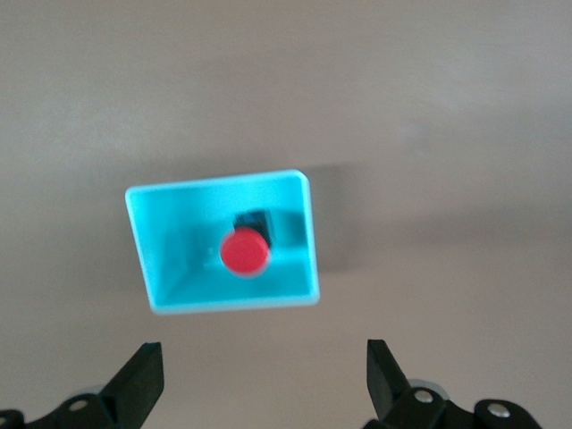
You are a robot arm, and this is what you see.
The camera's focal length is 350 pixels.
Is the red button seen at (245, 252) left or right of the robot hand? I'm going with left.
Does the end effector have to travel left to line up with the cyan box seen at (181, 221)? yes
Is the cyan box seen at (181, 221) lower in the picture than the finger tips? No.
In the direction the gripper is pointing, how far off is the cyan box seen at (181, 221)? 18.9 centimeters from the fingertips.
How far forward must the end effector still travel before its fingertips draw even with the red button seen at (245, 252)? 12.0 centimeters ahead.
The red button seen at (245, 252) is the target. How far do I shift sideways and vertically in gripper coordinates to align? Shift 2.5 centimeters to the left and 2.4 centimeters up.
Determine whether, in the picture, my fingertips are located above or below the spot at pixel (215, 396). In the picture, the fingertips are above the spot at pixel (215, 396).
